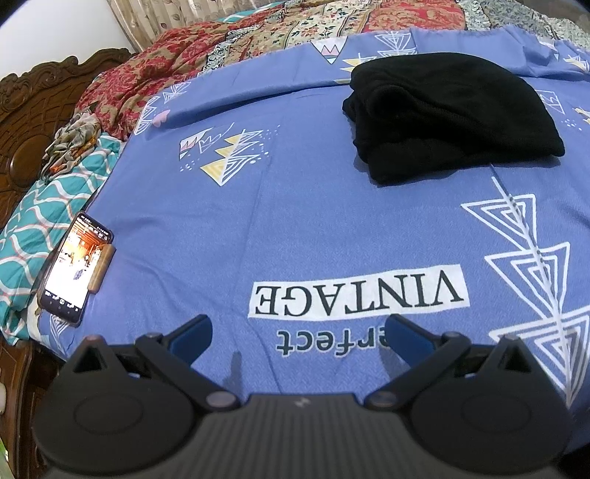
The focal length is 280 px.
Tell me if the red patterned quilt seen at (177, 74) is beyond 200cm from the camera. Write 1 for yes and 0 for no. 0
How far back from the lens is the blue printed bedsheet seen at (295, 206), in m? From where the picture was taken, the blue printed bedsheet seen at (295, 206) is about 0.263m away.
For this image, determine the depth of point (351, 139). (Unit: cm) The distance from the camera to point (351, 139) is 30.8cm.
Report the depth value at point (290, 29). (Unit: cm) The camera sees point (290, 29) at a depth of 48.8cm.
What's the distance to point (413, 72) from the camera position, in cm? The depth of point (413, 72) is 24.3cm.
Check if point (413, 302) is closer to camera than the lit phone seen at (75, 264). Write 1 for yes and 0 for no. 1
